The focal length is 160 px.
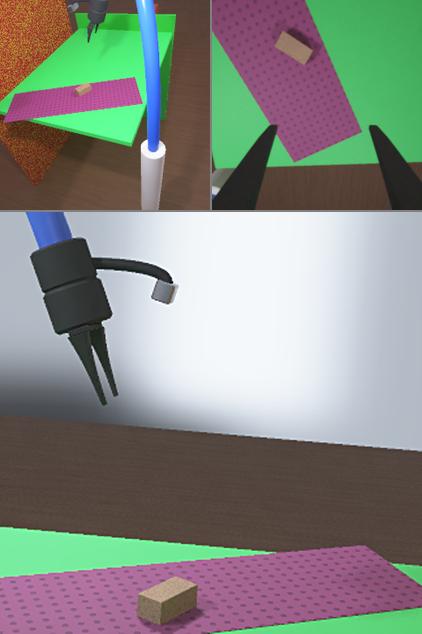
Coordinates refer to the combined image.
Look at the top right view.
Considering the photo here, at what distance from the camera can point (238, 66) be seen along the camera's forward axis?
383 mm

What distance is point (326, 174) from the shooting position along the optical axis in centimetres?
156.7

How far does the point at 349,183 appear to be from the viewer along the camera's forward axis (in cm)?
160.8

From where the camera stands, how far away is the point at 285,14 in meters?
0.357

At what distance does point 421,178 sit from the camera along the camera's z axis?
163.6 centimetres

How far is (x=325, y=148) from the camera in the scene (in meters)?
0.458

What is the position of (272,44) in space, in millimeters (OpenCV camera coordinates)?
(-107, -144, 373)

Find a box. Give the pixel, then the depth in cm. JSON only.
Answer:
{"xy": [293, 48], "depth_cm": 34.7}

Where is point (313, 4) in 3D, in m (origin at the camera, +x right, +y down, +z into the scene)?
(-0.009, -0.228, 0.355)

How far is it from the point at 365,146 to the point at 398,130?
0.108 m

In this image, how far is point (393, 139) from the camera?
0.459 m

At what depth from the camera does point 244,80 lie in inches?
15.46
